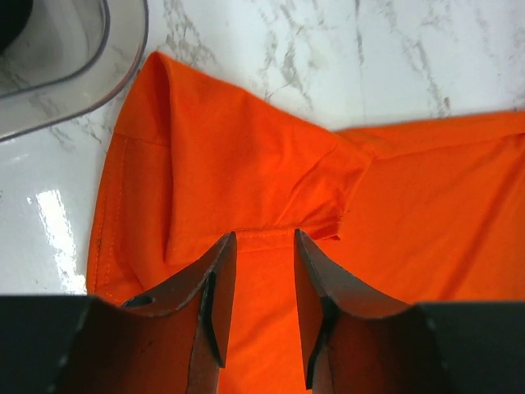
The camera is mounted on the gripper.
fingertips to the orange cloth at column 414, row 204 along approach axis:
0.13m
the orange cloth horizontal offset from tool tip:
right: 0.15m
